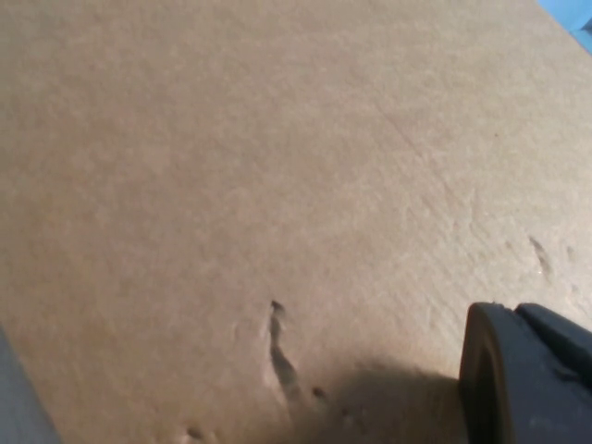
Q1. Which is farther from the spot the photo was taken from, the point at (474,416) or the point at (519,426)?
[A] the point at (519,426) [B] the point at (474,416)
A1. [B]

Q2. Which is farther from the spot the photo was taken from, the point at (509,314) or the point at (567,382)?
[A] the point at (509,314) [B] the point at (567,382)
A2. [A]

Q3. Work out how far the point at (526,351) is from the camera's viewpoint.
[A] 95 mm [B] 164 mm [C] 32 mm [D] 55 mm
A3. [A]

